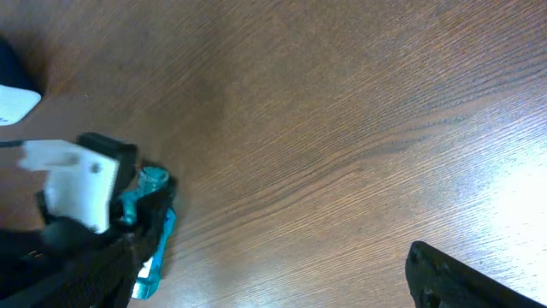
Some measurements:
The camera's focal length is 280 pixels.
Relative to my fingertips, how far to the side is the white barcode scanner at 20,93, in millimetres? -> Left: 317 mm
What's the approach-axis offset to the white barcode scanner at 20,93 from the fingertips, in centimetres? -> 27.1 cm
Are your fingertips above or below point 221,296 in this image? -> Above
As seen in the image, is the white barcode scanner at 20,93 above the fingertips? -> Yes
